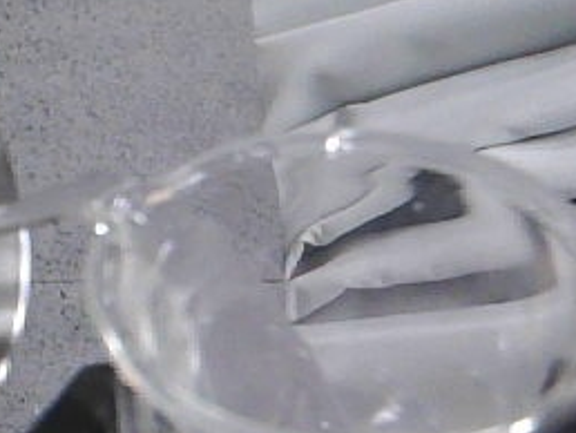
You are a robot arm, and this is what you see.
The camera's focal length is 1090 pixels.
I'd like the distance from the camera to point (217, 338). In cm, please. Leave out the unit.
11
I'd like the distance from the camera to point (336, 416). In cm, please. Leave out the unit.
12
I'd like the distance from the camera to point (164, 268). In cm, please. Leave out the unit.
10
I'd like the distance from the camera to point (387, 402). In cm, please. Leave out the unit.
12
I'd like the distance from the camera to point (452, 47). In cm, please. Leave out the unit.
62
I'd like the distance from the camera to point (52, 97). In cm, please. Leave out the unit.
47
